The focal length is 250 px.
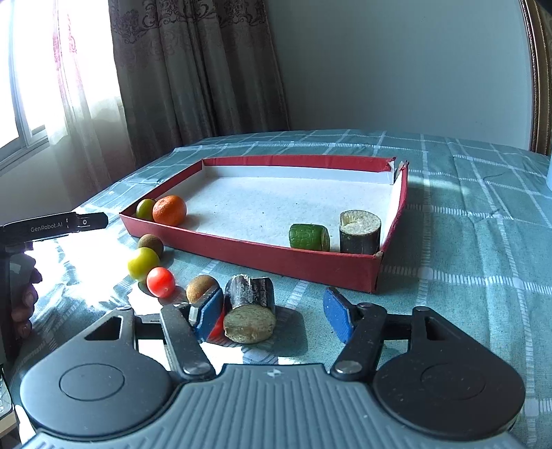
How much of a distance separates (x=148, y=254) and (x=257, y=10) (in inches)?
56.20

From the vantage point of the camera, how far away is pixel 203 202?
348mm

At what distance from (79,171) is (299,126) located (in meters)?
1.102

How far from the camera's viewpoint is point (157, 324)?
82mm

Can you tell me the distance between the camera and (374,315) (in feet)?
0.276

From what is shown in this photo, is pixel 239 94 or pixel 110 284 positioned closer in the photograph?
pixel 110 284

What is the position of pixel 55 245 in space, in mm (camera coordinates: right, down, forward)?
(-375, 27, 328)

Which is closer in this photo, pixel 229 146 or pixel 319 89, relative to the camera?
pixel 229 146

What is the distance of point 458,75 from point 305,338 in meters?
1.080

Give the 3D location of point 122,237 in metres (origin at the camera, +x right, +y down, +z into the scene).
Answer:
(-0.206, 0.009, 0.313)

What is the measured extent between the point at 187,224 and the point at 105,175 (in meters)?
0.758

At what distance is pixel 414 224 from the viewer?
22.8cm

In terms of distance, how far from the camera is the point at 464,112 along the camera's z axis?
0.724 metres

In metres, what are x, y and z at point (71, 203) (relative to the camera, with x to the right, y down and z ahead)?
(-0.760, -0.100, 0.755)

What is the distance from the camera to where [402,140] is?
0.469 m

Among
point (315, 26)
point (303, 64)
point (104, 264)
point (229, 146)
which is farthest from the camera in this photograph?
point (303, 64)

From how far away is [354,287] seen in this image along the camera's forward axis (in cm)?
17.5

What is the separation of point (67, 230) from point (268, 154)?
39.2 cm

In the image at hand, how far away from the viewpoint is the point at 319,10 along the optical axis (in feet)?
2.839

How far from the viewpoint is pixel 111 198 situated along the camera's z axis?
0.473m

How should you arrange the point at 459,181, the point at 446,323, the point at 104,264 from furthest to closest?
the point at 459,181 > the point at 104,264 > the point at 446,323

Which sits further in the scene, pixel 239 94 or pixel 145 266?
pixel 239 94

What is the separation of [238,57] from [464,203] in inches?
47.44
